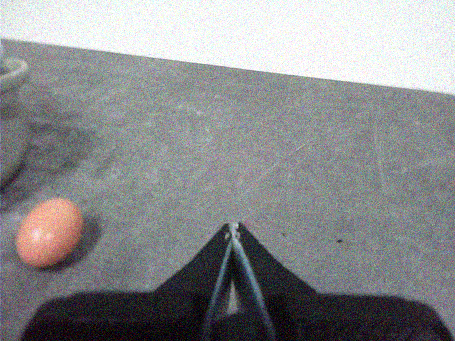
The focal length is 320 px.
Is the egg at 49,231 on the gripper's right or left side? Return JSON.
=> {"estimate": "left"}
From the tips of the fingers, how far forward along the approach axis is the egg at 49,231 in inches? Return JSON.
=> {"estimate_in": 3.5}
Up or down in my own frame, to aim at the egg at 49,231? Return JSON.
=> {"estimate": "down"}
